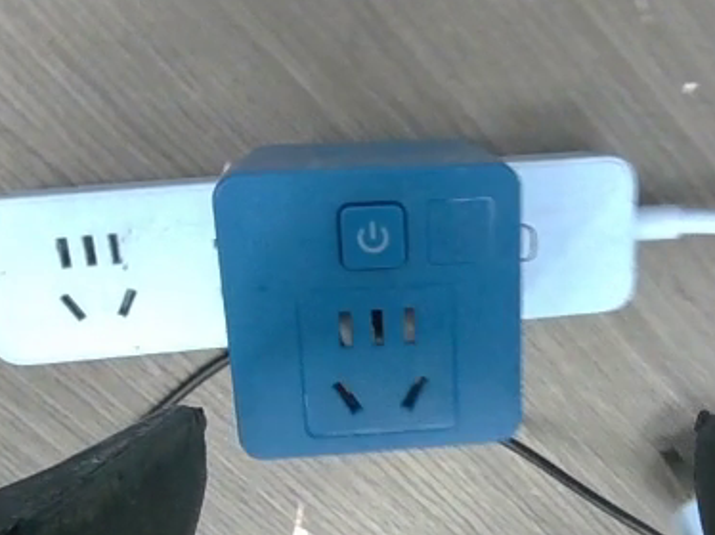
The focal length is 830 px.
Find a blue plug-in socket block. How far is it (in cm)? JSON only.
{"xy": [368, 230], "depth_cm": 15.8}
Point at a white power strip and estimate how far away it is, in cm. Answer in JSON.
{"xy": [92, 255], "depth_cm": 20.9}
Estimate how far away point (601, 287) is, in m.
0.231
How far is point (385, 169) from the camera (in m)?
0.156
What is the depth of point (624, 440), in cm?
27.7
